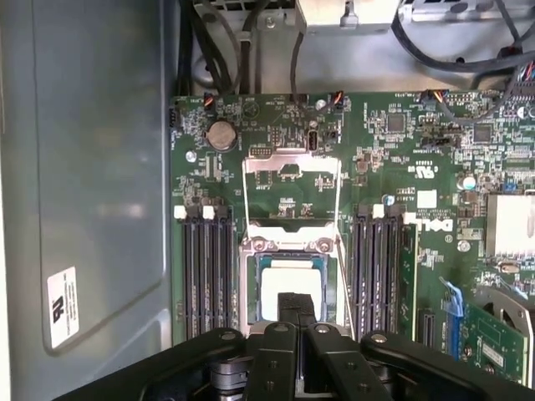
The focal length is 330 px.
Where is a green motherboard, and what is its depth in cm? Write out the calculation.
Pixel: (374, 206)
Opposite edges: (352, 93), (352, 333)
Size in the image = 333 - 93 = 240 px
True size ~ 17.0 cm
Depth = focal length * true size / size in the image = 330 * 17.0 / 240 = 23.4 cm
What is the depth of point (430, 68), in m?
0.24
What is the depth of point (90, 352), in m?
0.16
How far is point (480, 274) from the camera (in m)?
0.23
